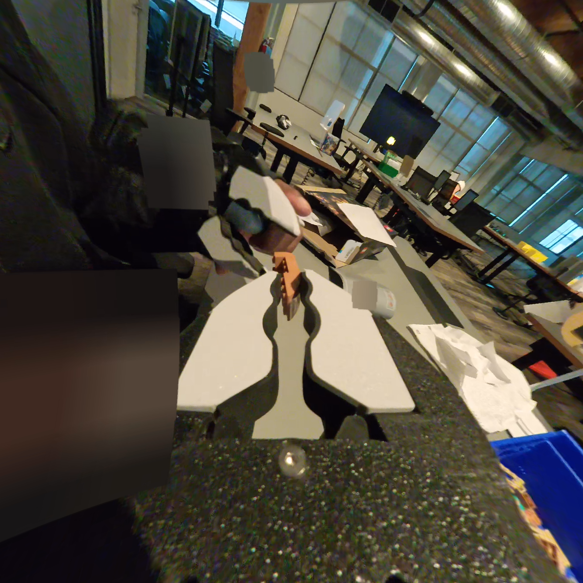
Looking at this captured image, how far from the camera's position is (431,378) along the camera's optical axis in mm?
71

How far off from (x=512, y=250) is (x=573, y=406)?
238.2 cm

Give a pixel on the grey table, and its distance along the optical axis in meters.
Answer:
(410, 284), 0.744 meters

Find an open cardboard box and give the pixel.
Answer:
(340, 233)

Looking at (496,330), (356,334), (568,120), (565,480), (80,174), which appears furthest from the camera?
(568,120)

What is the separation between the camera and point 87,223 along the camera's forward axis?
29.4cm

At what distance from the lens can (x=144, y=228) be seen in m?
0.300

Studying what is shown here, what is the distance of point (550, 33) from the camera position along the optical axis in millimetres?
3952

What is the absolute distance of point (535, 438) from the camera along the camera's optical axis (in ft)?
0.958

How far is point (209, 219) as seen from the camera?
218mm

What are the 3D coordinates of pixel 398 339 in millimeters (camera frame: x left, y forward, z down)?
(-37, 84, 17)

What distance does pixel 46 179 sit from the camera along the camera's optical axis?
0.742ft

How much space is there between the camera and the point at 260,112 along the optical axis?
7.298ft

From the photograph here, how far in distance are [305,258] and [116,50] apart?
3.795m

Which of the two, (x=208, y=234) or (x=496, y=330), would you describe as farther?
(x=496, y=330)

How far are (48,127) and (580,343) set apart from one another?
0.859m

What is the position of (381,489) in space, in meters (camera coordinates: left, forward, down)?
(-0.017, 0.046, 0.037)

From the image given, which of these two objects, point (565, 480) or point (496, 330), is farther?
point (496, 330)

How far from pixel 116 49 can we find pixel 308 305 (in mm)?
4079
